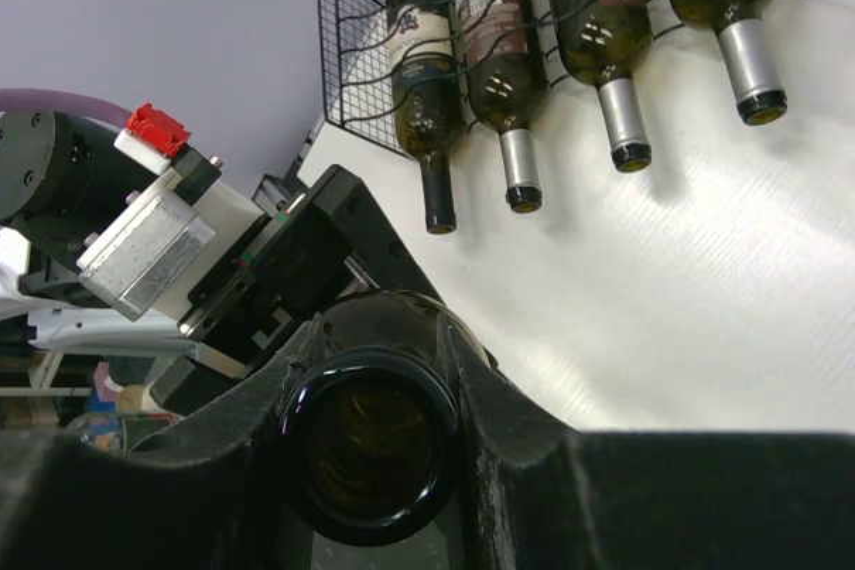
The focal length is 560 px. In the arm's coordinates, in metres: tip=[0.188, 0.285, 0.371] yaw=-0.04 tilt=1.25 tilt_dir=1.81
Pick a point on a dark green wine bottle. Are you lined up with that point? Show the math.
Dark green wine bottle: at (605, 38)
Going straight down, the gripper lands at: (708, 381)
Offset right in the picture: about -0.018 m
Offset up in the picture: about 0.261 m
Picture right, in the arm's axes = (cos(yaw), sin(yaw)) = (cos(-0.04), sin(-0.04)) = (0.999, -0.040)
Picture up, in the arm's axes = (-sin(yaw), cos(yaw)) = (0.040, 0.999)
Move = offset right * picture right + offset up * picture up = -0.018 * (0.999, -0.040) + 0.261 * (0.040, 0.999) = (-0.008, 0.261) m
Goal = tip + move = (0.188, 0.285) + (-0.008, 0.261) = (0.180, 0.546) m
Distance to move = sqrt((-0.008)^2 + 0.261^2) = 0.261 m
Lined up (within 0.02 m)? 0.261 >= 0.02, so no
